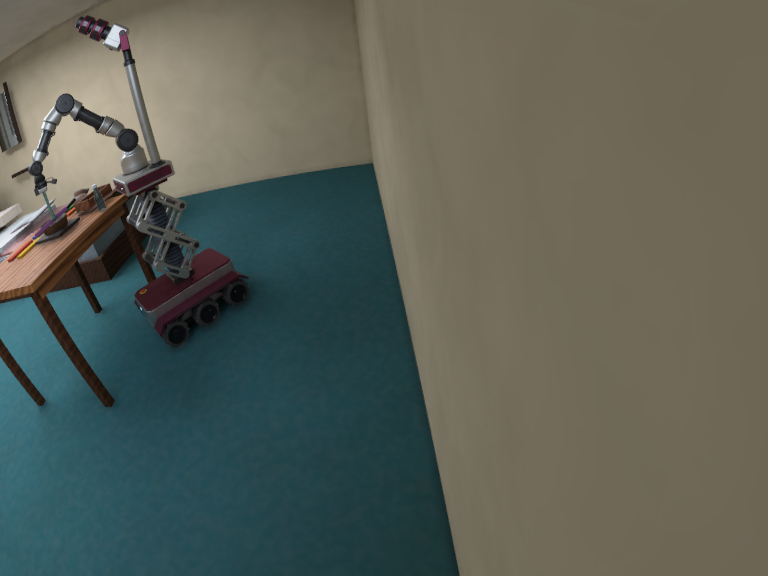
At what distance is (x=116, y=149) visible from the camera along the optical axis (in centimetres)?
384.0

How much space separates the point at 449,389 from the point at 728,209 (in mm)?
816

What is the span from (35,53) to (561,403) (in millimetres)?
6036

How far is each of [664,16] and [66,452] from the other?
2353 millimetres

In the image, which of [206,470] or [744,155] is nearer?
[744,155]

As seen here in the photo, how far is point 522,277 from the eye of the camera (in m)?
0.34

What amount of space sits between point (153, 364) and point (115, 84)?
3.68 meters

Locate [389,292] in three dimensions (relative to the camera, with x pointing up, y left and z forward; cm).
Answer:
(-2.6, -3.2, 225.7)

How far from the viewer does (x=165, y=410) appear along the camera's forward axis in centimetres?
163.7

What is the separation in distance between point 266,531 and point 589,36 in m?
1.50

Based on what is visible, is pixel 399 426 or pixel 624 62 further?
pixel 399 426

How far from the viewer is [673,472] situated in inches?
5.59

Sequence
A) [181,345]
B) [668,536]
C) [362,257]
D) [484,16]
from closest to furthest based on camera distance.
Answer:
1. [668,536]
2. [484,16]
3. [181,345]
4. [362,257]

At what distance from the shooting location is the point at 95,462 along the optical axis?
136.5 cm

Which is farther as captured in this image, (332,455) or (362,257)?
(362,257)

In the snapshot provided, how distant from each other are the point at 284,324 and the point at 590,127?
2.05m

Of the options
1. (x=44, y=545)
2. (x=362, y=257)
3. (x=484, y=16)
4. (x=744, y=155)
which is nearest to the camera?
(x=744, y=155)

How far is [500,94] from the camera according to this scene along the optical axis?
31.6 centimetres

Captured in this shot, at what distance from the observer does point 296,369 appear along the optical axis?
1818 mm

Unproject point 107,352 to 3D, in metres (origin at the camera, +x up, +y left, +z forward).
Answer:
(-0.407, 1.747, 2.020)

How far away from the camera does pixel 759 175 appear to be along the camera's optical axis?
85 millimetres

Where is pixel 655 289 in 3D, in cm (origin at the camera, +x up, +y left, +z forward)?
(-0.1, -13.2, 15.9)

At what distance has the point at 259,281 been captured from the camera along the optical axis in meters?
2.50
